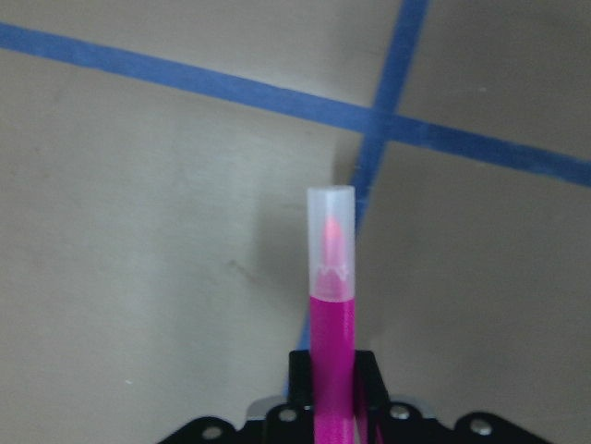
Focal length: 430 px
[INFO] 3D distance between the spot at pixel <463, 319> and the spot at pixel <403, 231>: 4.8cm
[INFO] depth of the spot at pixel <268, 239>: 18.3cm
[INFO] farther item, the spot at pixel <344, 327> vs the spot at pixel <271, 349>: the spot at pixel <271, 349>
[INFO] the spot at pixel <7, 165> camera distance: 18.1cm
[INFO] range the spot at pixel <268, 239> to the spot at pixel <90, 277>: 8.3cm
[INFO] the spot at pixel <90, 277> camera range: 19.3cm
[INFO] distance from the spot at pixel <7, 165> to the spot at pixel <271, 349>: 13.9cm
